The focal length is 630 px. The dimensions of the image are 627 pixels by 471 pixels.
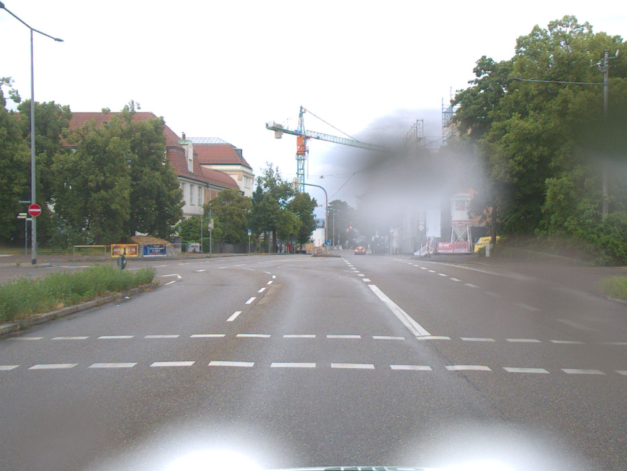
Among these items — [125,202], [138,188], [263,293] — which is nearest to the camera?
[263,293]

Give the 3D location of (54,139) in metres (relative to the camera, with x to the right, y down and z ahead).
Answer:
(-24.26, -8.57, 60.52)

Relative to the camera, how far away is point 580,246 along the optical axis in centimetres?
3334

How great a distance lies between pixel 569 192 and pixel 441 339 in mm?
27946

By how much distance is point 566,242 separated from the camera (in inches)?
1345

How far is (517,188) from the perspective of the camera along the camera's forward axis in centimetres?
3876

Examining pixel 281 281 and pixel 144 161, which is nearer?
pixel 281 281

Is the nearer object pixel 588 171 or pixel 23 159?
pixel 588 171

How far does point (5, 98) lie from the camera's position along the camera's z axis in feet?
171

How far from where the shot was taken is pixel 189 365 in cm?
741

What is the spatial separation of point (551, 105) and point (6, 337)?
111 ft

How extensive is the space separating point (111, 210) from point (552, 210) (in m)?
33.6

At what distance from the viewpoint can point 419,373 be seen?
7.18m

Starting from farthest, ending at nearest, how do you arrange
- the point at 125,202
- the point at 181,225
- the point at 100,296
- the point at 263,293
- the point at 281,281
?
the point at 181,225
the point at 125,202
the point at 281,281
the point at 263,293
the point at 100,296

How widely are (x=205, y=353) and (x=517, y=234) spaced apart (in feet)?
130

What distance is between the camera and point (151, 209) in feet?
194

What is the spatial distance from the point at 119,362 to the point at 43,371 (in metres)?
0.82

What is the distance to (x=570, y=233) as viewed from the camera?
34900mm

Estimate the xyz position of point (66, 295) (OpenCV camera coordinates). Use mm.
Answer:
(-5308, 1224, 13888)

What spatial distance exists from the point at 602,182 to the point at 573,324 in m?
25.3

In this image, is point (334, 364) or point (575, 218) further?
point (575, 218)

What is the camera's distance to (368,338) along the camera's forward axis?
9.50 m

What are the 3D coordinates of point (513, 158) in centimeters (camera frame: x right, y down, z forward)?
(1216, -446, 3801)
